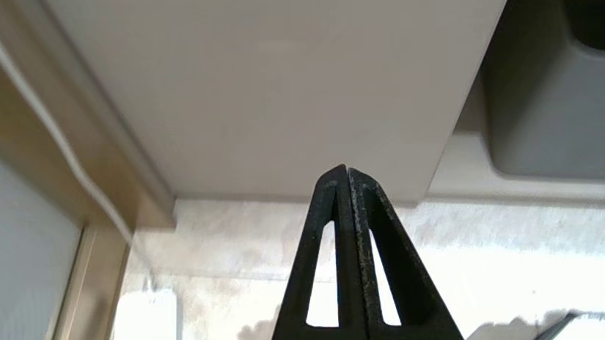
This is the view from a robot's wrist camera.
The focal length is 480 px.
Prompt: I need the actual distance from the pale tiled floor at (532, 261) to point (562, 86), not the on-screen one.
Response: Around 314 mm.

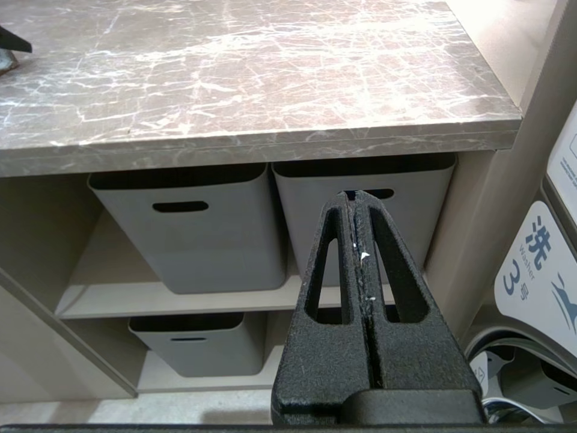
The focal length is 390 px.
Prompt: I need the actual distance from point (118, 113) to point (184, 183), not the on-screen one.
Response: Around 131 mm.

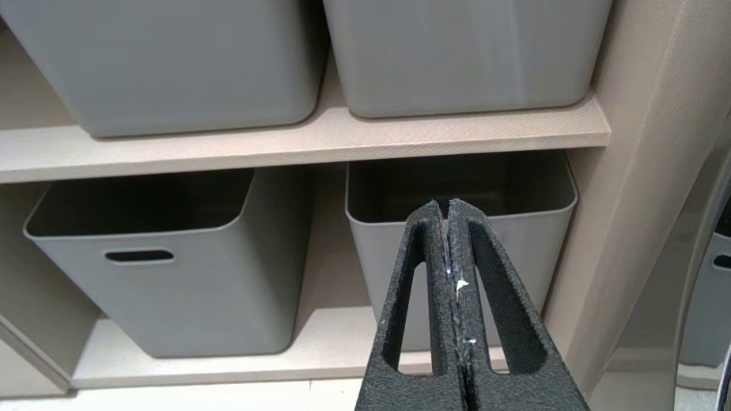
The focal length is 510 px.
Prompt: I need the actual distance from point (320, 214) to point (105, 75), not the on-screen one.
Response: Around 549 mm.

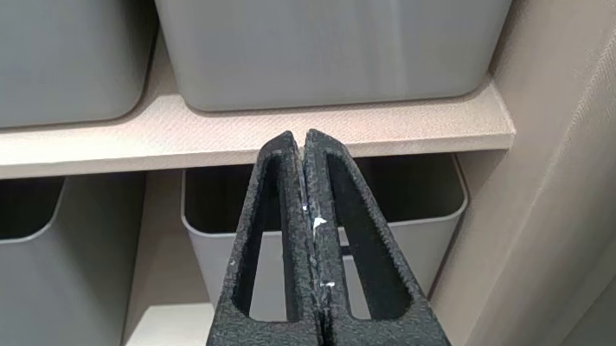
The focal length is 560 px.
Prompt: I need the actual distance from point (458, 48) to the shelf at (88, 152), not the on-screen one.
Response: Around 269 mm.

